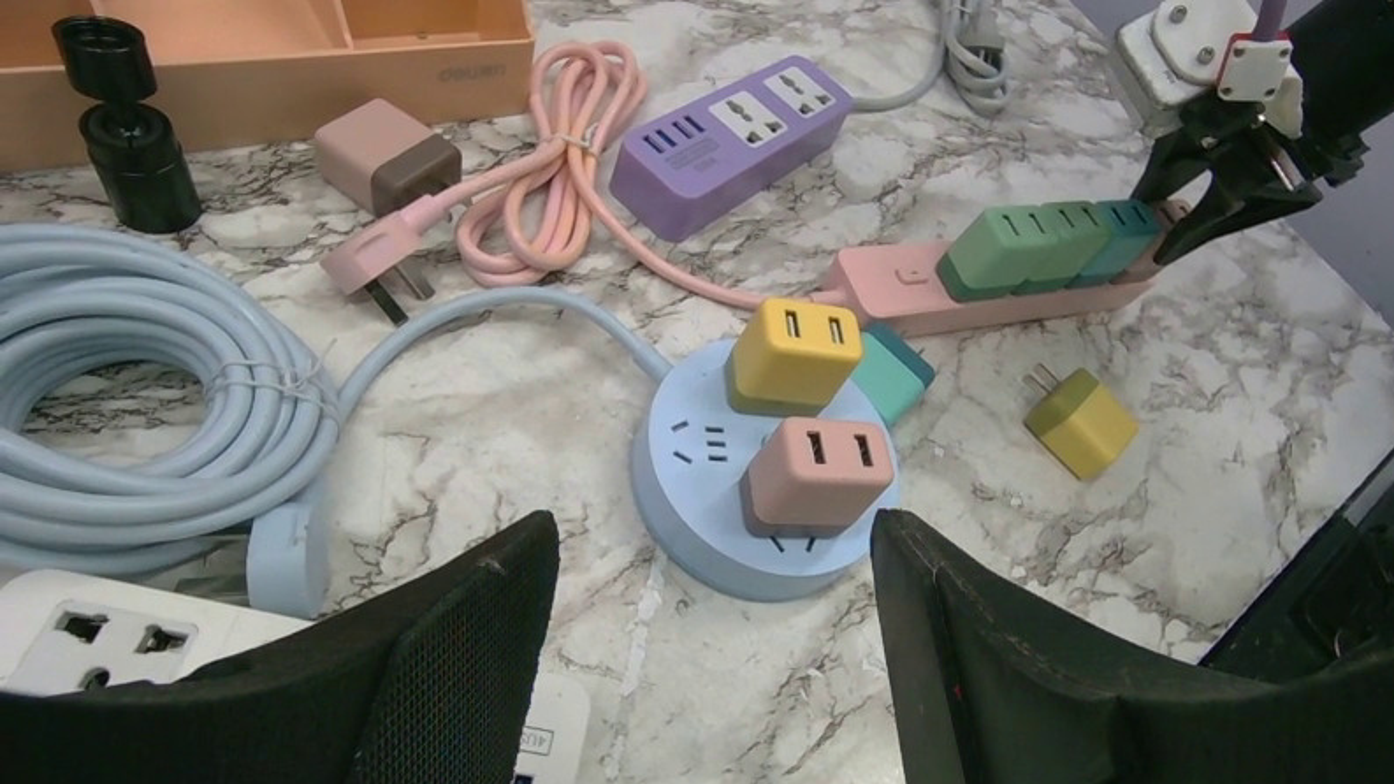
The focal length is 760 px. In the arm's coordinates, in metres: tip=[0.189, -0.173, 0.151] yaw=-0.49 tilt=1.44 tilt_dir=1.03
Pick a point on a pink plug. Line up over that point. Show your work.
Pink plug: pixel (814, 475)
Going straight down, the gripper lands at: (594, 693)
Gap right in the image ≈ 0.055 m
Gap up in the image ≈ 0.056 m
Image right, in the arm's axes = (cos(yaw), sin(yaw)) = (cos(-0.49), sin(-0.49)) = (0.882, -0.471)
Image up, in the arm's axes = (-sin(yaw), cos(yaw)) = (0.471, 0.882)
Move = gap right × image right + gap up × image up = 0.055 × (0.882, -0.471) + 0.056 × (0.471, 0.882) = (0.075, 0.023) m
Goal = tip + move = (0.189, -0.173) + (0.075, 0.023) = (0.264, -0.150) m
Distance to move = √(0.075² + 0.023²) = 0.078 m
Lined up before moving (within 0.02 m)? 0.078 ≥ 0.02, so no
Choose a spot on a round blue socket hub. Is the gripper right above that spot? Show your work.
Round blue socket hub: pixel (686, 449)
Going straight down, the gripper lands at: (594, 693)
Gap right in the image ≈ 0.022 m
Gap up in the image ≈ 0.086 m
Image right, in the arm's axes = (cos(yaw), sin(yaw)) = (cos(-0.49), sin(-0.49)) = (0.882, -0.471)
Image up, in the arm's axes = (-sin(yaw), cos(yaw)) = (0.471, 0.882)
Move = gap right × image right + gap up × image up = 0.022 × (0.882, -0.471) + 0.086 × (0.471, 0.882) = (0.060, 0.065) m
Goal = tip + move = (0.189, -0.173) + (0.060, 0.065) = (0.249, -0.108) m
Distance to move = √(0.060² + 0.065²) = 0.088 m
Lined up (within 0.02 m)? 0.088 ≥ 0.02, so no
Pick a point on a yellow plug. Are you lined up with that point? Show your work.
Yellow plug: pixel (797, 352)
Going straight down, the gripper lands at: (594, 693)
Gap right in the image ≈ 0.051 m
Gap up in the image ≈ 0.108 m
Image right, in the arm's axes = (cos(yaw), sin(yaw)) = (cos(-0.49), sin(-0.49)) = (0.882, -0.471)
Image up, in the arm's axes = (-sin(yaw), cos(yaw)) = (0.471, 0.882)
Move = gap right × image right + gap up × image up = 0.051 × (0.882, -0.471) + 0.108 × (0.471, 0.882) = (0.096, 0.071) m
Goal = tip + move = (0.189, -0.173) + (0.096, 0.071) = (0.285, -0.102) m
Distance to move = √(0.096² + 0.071²) = 0.119 m
Lined up (within 0.02 m)? 0.119 ≥ 0.02, so no
